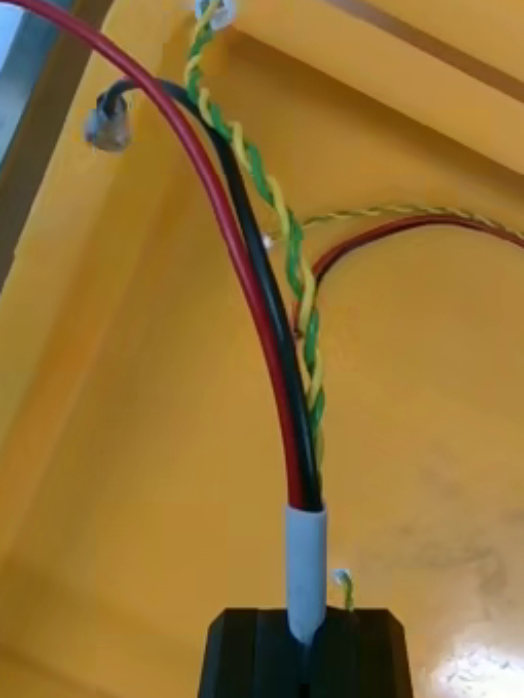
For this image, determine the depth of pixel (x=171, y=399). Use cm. 29.9 centimeters
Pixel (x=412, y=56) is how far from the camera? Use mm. 181 millimeters
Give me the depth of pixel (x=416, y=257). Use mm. 265 millimeters
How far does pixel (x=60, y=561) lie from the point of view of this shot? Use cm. 33.5 centimeters
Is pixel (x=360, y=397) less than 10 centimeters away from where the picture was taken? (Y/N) N
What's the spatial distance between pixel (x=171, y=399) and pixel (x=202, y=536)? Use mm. 57 millimeters
